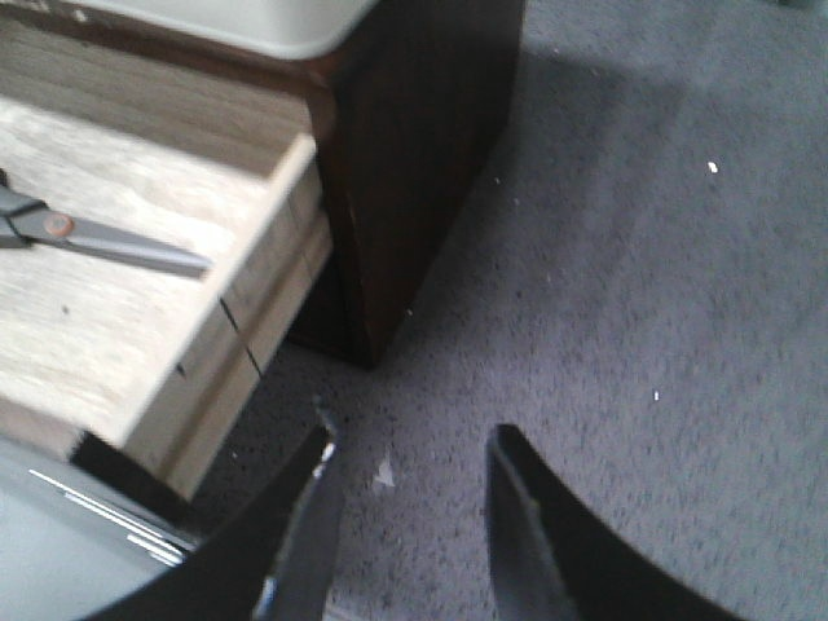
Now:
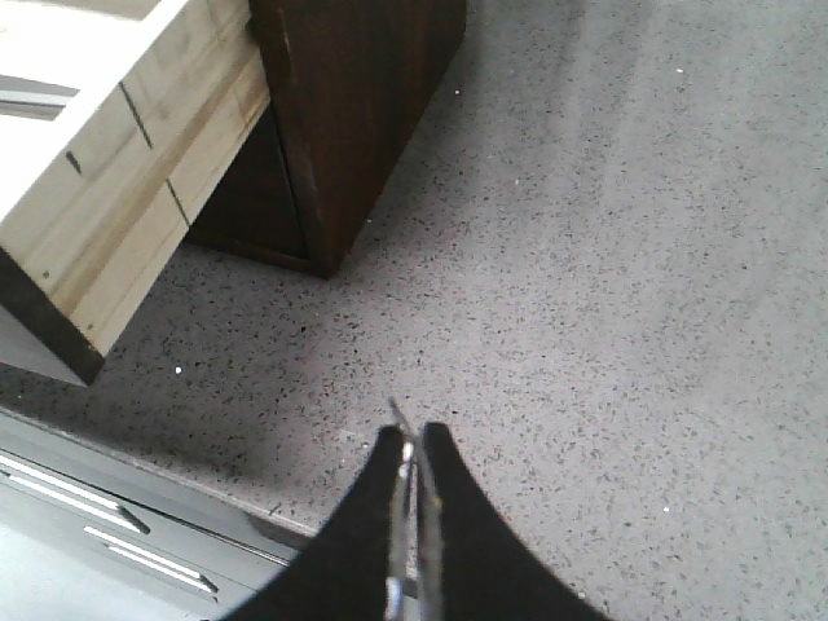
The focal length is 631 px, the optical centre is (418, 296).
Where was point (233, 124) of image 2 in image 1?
[302, 283]
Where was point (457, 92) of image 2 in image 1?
[497, 181]
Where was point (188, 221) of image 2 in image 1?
[260, 371]
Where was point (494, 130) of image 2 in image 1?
[531, 222]
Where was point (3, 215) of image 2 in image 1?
[129, 432]
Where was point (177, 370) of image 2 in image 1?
[234, 455]
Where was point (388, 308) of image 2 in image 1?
[424, 403]
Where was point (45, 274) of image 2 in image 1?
[153, 460]
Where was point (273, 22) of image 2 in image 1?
[341, 199]
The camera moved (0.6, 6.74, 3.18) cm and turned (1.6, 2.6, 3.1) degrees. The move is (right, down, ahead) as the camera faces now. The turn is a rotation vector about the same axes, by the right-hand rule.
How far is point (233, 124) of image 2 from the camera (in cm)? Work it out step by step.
In image 1: (302, 283)
Lens distortion: small
With the camera's turn undone = (302, 283) rotated by (-1.6, -2.6, -3.1) degrees = (272, 308)
Parallax in y = 308 - 124 = 184 px
Pixels from centre = 308 - 296 = 12 px
Depth = (focal length * move down - pixels from centre * move ahead) / parallax = (631 * 6.74 - 12 * 3.18) / 184 = (4252.94 - 38.16) / 184 = 4214.78 / 184 = 22.9 cm
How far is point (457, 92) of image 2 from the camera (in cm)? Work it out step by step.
In image 1: (497, 181)
Lens distortion: small
With the camera's turn undone = (497, 181) rotated by (-1.6, -2.6, -3.1) degrees = (462, 196)
Parallax in y = 196 - 92 = 104 px
Pixels from centre = 196 - 296 = -100 px
Depth = (focal length * move down - pixels from centre * move ahead) / parallax = (631 * 6.74 - (-100) * 3.18) / 104 = (4252.94 - (-318)) / 104 = 4570.94 / 104 = 44.0 cm
